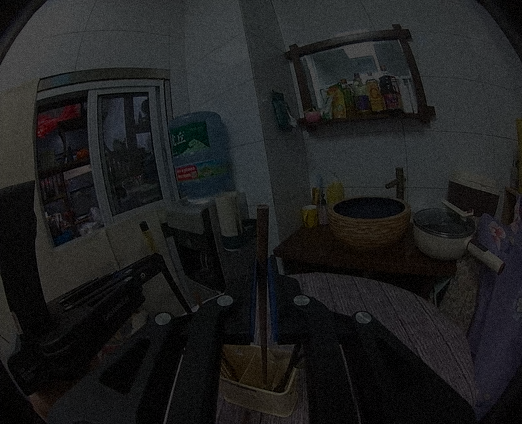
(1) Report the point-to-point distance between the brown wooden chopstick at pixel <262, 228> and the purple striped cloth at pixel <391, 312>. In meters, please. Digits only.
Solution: 0.490
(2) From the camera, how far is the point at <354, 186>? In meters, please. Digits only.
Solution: 1.022
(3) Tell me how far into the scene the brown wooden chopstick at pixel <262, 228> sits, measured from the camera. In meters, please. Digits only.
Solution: 0.123
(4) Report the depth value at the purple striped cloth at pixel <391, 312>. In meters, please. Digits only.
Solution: 0.384
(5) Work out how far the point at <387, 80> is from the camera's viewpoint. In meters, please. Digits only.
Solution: 0.649
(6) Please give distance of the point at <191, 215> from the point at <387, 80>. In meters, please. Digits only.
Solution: 1.085
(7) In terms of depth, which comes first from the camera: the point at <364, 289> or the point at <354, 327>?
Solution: point at <354, 327>
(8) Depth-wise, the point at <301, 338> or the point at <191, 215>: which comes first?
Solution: point at <301, 338>
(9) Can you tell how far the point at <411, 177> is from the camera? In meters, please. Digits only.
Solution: 0.815
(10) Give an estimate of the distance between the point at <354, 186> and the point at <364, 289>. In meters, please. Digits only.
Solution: 0.664
